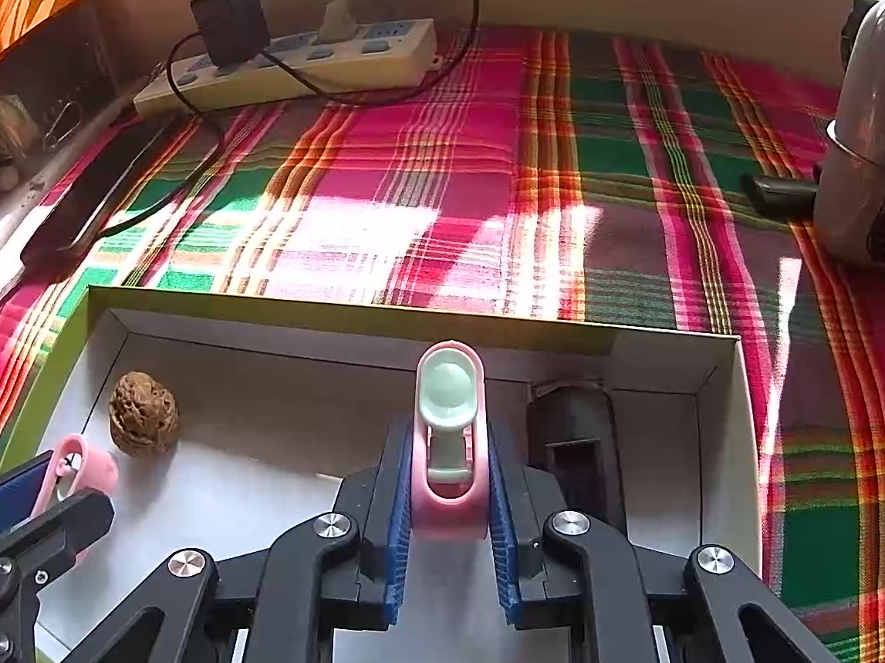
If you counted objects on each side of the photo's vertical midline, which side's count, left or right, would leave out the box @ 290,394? right
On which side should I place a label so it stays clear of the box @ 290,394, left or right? right
